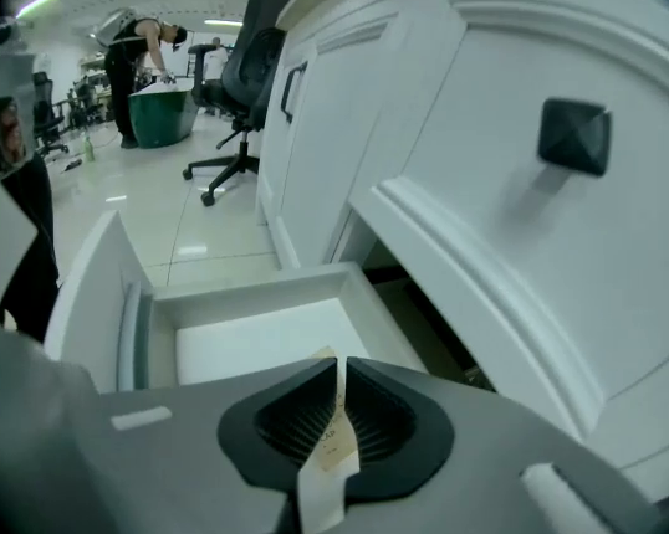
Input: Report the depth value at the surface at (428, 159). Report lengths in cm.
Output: around 10.7 cm
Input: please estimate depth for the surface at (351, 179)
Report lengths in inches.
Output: around 7.3 in
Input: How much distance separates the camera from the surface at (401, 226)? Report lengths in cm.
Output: around 13.4 cm
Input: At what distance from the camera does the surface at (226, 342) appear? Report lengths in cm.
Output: around 18.6 cm
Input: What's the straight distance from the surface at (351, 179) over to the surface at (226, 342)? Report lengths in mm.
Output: around 224 mm
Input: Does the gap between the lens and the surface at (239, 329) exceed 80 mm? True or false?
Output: true
